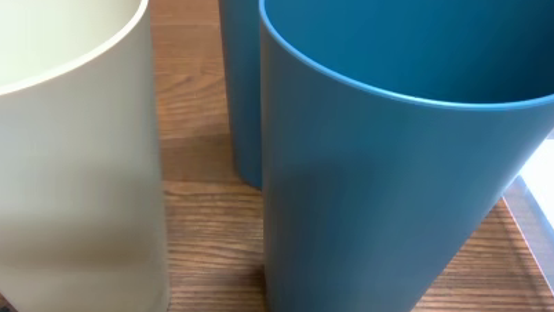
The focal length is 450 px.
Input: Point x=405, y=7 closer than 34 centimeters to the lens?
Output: yes
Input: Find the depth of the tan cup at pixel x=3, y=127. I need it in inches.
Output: That's 3.9 inches.
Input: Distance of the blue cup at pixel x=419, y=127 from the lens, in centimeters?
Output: 10.2 centimeters.
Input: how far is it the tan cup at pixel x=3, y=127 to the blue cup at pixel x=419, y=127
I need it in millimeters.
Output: About 94 millimeters, straight-line.
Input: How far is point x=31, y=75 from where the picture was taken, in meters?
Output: About 0.168 meters.
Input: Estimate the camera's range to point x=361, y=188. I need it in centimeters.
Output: Looks like 12.3 centimeters.
